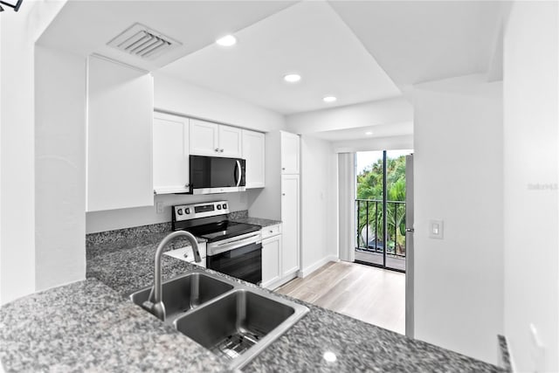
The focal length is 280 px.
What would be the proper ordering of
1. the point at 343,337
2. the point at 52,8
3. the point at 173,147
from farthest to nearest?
the point at 173,147 > the point at 52,8 > the point at 343,337

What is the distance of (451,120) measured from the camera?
1.82 metres

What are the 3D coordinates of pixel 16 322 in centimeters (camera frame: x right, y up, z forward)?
(-85, -44, 91)

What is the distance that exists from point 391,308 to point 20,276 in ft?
10.5

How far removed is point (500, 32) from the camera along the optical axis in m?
1.20

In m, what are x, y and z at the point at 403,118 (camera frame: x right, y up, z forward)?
(1.40, 0.76, 3.16)

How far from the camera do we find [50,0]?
44.6 inches

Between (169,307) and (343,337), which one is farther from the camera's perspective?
(169,307)

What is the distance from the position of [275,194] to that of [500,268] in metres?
2.44

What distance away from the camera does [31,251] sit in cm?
130

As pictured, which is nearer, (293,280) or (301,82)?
(301,82)

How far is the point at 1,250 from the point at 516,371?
2257mm

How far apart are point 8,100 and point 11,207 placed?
21.4 inches

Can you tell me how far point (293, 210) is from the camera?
3904mm

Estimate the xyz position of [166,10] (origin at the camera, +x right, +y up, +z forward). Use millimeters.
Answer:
(-424, 658, 1058)

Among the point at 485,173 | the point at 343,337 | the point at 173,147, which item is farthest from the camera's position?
the point at 173,147

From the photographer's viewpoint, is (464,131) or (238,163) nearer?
(464,131)

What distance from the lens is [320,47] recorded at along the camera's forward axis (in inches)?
80.0

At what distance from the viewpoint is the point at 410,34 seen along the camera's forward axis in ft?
4.19

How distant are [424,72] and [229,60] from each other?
1.43 metres

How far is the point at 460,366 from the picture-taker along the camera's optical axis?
0.75m

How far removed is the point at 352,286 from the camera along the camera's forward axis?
374 cm

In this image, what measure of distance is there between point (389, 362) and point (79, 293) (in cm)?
117
